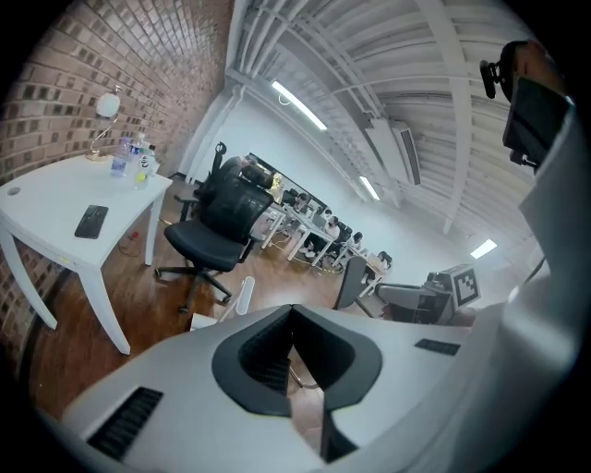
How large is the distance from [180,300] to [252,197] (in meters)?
1.08

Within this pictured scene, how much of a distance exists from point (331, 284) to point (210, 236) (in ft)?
7.99

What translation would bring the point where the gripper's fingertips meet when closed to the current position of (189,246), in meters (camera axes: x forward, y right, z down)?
(0.601, -0.602, 0.034)

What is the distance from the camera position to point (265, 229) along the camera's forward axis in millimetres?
3078

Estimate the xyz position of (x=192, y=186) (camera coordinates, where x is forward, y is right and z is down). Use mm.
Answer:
(2644, -2190, -1005)

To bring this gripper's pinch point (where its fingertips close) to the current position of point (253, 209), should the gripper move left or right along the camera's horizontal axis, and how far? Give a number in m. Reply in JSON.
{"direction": "left", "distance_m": 0.357}

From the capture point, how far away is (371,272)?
133.46 inches

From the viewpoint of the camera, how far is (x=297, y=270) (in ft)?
7.80

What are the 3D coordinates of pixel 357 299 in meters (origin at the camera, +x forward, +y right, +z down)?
(1.039, 0.561, 0.578)

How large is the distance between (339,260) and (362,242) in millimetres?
1329

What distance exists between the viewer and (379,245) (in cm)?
393.4

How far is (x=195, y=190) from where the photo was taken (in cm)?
244.4

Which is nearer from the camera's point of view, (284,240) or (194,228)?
(194,228)

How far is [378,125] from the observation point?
155.9 cm

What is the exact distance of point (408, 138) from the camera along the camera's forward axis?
1.39m

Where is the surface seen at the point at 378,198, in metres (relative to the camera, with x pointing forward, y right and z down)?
(3.784, 2.647, -1.011)

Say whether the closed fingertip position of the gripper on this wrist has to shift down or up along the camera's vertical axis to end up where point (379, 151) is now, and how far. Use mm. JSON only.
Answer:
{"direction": "up", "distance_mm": 1563}

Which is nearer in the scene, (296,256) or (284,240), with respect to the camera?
(296,256)

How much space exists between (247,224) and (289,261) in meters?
1.44

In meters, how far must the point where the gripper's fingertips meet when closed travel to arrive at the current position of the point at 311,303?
1.93

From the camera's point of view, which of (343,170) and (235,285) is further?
(343,170)

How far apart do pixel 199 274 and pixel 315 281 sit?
191.3 centimetres

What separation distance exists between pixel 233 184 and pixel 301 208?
1.95m

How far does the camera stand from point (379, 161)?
247.1 centimetres

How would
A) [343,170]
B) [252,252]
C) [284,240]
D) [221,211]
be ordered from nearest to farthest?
[221,211]
[252,252]
[284,240]
[343,170]

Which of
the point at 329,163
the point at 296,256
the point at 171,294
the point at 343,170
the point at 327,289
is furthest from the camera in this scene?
the point at 329,163

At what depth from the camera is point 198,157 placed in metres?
2.41
